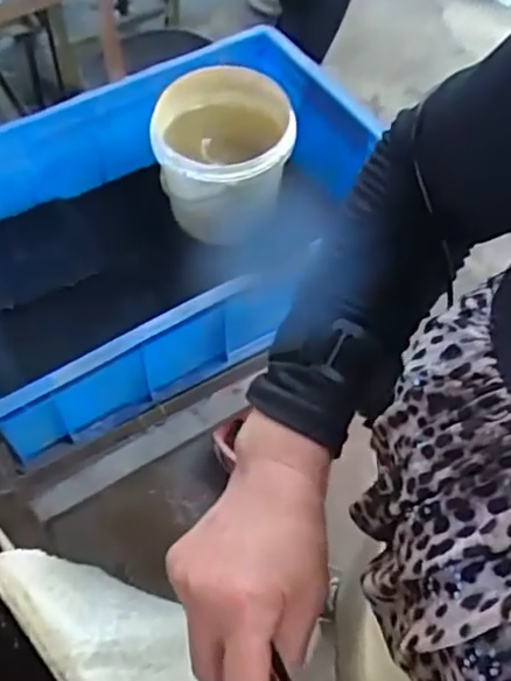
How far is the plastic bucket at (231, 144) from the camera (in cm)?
79.4
